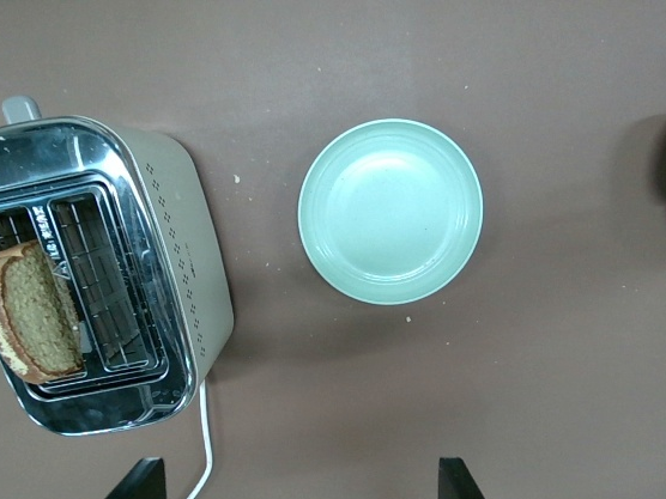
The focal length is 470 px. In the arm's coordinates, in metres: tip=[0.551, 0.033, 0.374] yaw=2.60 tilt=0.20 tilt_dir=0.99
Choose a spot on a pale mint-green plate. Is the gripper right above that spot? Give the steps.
Pale mint-green plate: pixel (392, 206)
Where the gripper would land: (326, 255)
Offset right in the image ≈ 0.074 m
Offset up in the image ≈ 0.052 m
Image right, in the arm's axes = (cos(yaw), sin(yaw)) = (cos(2.60), sin(2.60)) = (-0.857, 0.516)
Image up, in the arm's axes = (-sin(yaw), cos(yaw)) = (-0.516, -0.857)
Move = offset right × image right + offset up × image up = 0.074 × (-0.857, 0.516) + 0.052 × (-0.516, -0.857) = (-0.090, -0.006) m
New position = tip + move = (0.551, 0.033) + (-0.090, -0.006) = (0.461, 0.027) m
Distance to move = √((-0.090)² + (-0.006)²) = 0.090 m
Lined up (within 0.02 m)? 0.090 ≥ 0.02, so no
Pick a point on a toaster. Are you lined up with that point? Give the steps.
Toaster: pixel (109, 196)
Where the gripper would land: (326, 255)
Offset right in the image ≈ -0.153 m
Offset up in the image ≈ 0.081 m
Image right, in the arm's axes = (cos(yaw), sin(yaw)) = (cos(2.60), sin(2.60)) = (-0.857, 0.516)
Image up, in the arm's axes = (-sin(yaw), cos(yaw)) = (-0.516, -0.857)
Move = offset right × image right + offset up × image up = -0.153 × (-0.857, 0.516) + 0.081 × (-0.516, -0.857) = (0.089, -0.148) m
New position = tip + move = (0.551, 0.033) + (0.089, -0.148) = (0.640, -0.115) m
Distance to move = √(0.089² + (-0.148)²) = 0.173 m
Lined up (within 0.02 m)? 0.173 ≥ 0.02, so no
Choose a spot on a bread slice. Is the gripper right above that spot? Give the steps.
Bread slice: pixel (24, 304)
Where the gripper would land: (326, 255)
Offset right in the image ≈ -0.215 m
Offset up in the image ≈ 0.007 m (measured in the arm's xy plane; from this camera angle, the point appears below the landing spot)
Image right, in the arm's axes = (cos(yaw), sin(yaw)) = (cos(2.60), sin(2.60)) = (-0.857, 0.516)
Image up, in the arm's axes = (-sin(yaw), cos(yaw)) = (-0.516, -0.857)
Move = offset right × image right + offset up × image up = -0.215 × (-0.857, 0.516) + 0.007 × (-0.516, -0.857) = (0.181, -0.117) m
New position = tip + move = (0.551, 0.033) + (0.181, -0.117) = (0.732, -0.084) m
Distance to move = √(0.181² + (-0.117)²) = 0.216 m
Lined up (within 0.02 m)? 0.216 ≥ 0.02, so no
